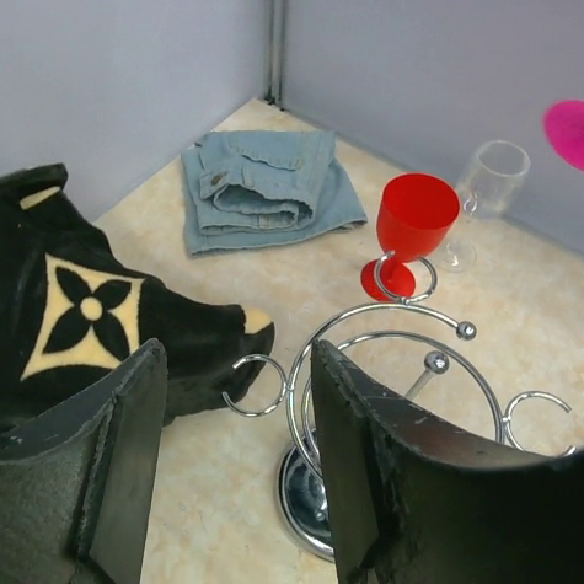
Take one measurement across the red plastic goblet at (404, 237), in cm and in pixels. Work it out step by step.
True size: about 6.9 cm
Edges: (376, 230), (437, 246)
Size in pixels = sqrt((437 - 376)^2 + (246 - 230)^2) = 63 px
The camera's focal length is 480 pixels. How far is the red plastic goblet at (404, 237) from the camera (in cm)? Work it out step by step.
Distance from the camera = focal length * true size / size in pixels = 480 * 6.9 / 63 = 52.6 cm
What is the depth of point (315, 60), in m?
0.832
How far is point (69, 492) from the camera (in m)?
0.067
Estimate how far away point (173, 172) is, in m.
0.799
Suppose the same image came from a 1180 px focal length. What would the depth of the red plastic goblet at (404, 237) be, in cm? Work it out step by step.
Distance from the camera = focal length * true size / size in pixels = 1180 * 6.9 / 63 = 129.2 cm
